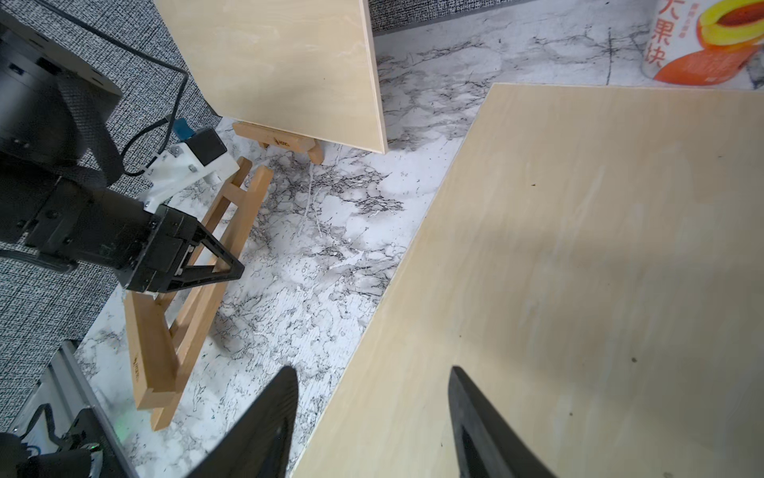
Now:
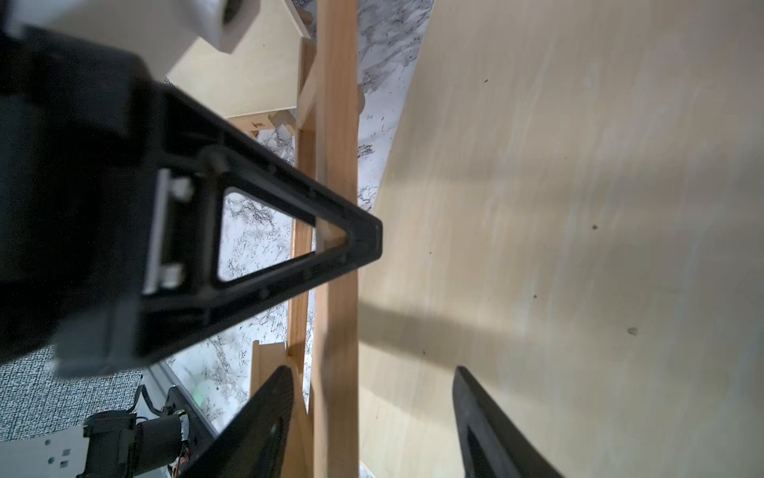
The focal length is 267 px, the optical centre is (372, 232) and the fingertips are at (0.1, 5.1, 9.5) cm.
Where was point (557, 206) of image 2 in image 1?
[598, 326]
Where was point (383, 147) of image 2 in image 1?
[416, 209]
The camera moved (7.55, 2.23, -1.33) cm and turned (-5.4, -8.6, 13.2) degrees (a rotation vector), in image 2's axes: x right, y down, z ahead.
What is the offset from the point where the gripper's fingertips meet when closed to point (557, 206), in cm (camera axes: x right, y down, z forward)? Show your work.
Match in image 1: (598, 326)
Lens distortion: small
With the camera's turn undone = (598, 326) rotated by (5.4, 8.6, -13.2) degrees = (687, 246)
Shift in x = 687 - 557 = 130 px
Pixels from centre = 687 - 372 = 315 px
Depth = (focal length * move right - pixels from centre * move ahead) / shift = (267 * 7.55 - 315 * (-1.33)) / 130 = (2015.85 - (-418.95)) / 130 = 2434.8 / 130 = 18.7 cm
Right of the camera = (x - centre x) * depth / focal length = (557 - 372) * 18.7 / 267 = 13.0 cm
Down from the camera = (y - centre y) * depth / focal length = (206 - 232) * 18.7 / 267 = -1.8 cm
Offset = (right, down, depth) - fingertips = (13.0, -1.8, 18.7) - (0.1, 5.1, 9.5) = (12.9, -6.9, 9.2) cm
Between the fingers? no
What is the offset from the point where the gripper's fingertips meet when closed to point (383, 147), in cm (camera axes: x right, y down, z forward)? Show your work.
Match in image 1: (416, 209)
Lens distortion: small
With the camera's turn undone = (416, 209) rotated by (5.4, 8.6, -13.2) degrees = (449, 168)
Shift in x = 449 - 383 = 66 px
Pixels from centre = 449 - 372 = 77 px
Depth = (focal length * move right - pixels from centre * move ahead) / shift = (267 * 7.55 - 77 * (-1.33)) / 66 = (2015.85 - (-102.41)) / 66 = 2118.26 / 66 = 32.1 cm
Right of the camera: about 1.4 cm
Down from the camera: about -9.4 cm
Offset = (right, down, depth) - fingertips = (1.4, -9.4, 32.1) - (0.1, 5.1, 9.5) = (1.3, -14.5, 22.6) cm
Between the fingers? no
